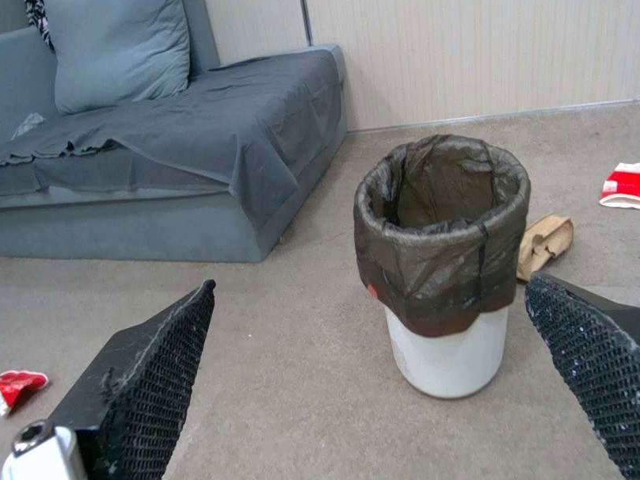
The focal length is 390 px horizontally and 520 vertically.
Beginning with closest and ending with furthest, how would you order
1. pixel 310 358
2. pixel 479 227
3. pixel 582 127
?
pixel 479 227
pixel 310 358
pixel 582 127

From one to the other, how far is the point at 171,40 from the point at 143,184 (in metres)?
0.590

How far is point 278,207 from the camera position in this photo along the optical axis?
1.026 meters

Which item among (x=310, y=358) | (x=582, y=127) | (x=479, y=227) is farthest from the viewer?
(x=582, y=127)

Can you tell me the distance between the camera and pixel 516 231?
1.695ft

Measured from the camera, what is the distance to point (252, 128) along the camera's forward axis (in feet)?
3.141

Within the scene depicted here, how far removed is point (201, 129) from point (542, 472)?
866 millimetres

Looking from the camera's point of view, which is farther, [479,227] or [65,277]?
[65,277]

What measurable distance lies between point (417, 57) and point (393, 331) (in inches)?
41.13

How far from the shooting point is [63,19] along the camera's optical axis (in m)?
1.562

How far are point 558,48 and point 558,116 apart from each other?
169 millimetres

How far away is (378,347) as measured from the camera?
2.406 ft

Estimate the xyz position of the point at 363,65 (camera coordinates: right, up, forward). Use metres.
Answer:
(0.172, 0.509, 1.520)

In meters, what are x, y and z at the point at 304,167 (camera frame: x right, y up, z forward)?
(-0.048, 0.169, 1.225)

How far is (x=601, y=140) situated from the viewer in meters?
1.130

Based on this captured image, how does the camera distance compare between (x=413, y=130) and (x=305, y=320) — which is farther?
(x=413, y=130)

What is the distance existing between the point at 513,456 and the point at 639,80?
48.88 inches

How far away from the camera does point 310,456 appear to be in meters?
0.588

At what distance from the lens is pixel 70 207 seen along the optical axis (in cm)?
126.2

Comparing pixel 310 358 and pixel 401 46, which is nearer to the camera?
pixel 310 358

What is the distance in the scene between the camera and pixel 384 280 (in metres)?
0.567

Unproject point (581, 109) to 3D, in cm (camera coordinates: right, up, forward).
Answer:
(91.4, 34.1, 131.4)

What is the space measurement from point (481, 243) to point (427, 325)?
115 mm
